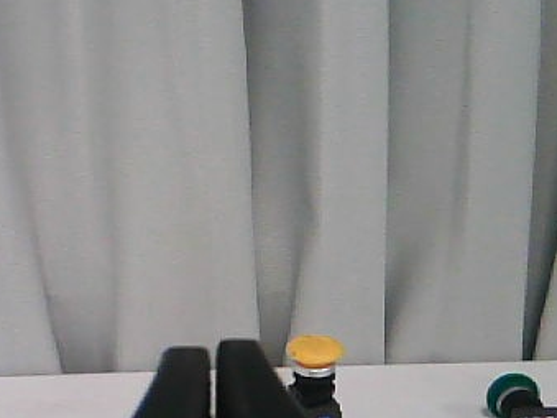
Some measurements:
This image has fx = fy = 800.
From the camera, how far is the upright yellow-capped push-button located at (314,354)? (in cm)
54.2 cm
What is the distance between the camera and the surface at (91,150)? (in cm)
63.2 cm
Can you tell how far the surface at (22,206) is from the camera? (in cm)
62.9 cm
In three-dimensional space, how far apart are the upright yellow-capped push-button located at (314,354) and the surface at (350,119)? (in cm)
18.6 cm
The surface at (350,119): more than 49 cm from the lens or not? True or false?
True
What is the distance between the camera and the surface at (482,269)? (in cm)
68.2 cm
